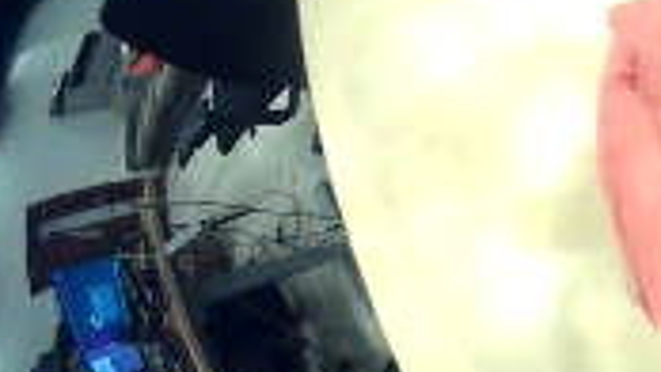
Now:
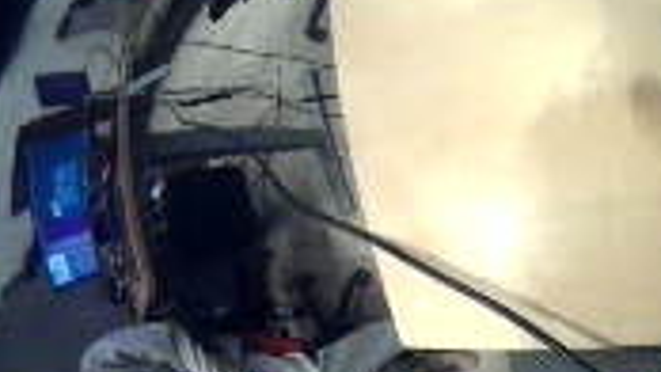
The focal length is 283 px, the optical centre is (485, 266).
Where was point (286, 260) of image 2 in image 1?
[321, 345]
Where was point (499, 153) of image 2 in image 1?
out of view
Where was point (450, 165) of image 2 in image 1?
out of view
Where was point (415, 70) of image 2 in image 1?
out of view
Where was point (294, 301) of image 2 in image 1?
out of view
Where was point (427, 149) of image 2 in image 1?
out of view
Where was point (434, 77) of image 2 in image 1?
out of view
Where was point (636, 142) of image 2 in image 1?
out of view
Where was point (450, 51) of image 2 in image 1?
out of view
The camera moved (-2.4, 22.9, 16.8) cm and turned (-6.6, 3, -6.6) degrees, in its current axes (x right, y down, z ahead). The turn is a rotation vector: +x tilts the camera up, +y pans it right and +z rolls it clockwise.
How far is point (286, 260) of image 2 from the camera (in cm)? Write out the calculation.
Match in image 1: (321, 345)
Lens distortion: too large to triangulate
Estimated depth ≈ 136.0 cm
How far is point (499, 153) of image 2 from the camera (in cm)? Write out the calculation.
Match in image 1: out of view, so can't triangulate
Estimated depth ≈ 15.5 cm
